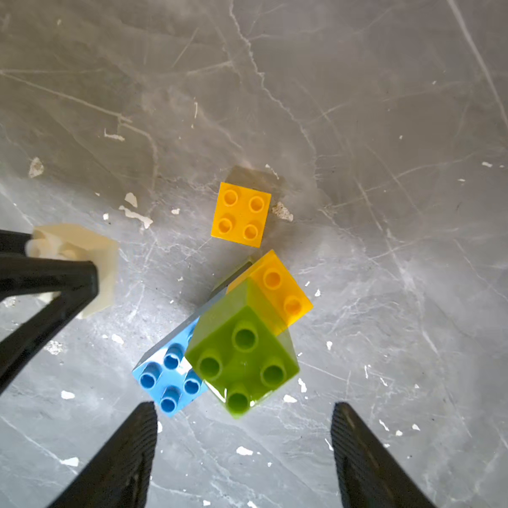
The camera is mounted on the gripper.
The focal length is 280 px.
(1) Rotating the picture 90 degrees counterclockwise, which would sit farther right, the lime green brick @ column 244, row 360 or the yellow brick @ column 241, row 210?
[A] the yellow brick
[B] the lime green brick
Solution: [B]
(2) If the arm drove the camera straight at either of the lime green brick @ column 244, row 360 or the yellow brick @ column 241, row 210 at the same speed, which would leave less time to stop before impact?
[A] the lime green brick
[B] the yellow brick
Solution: [A]
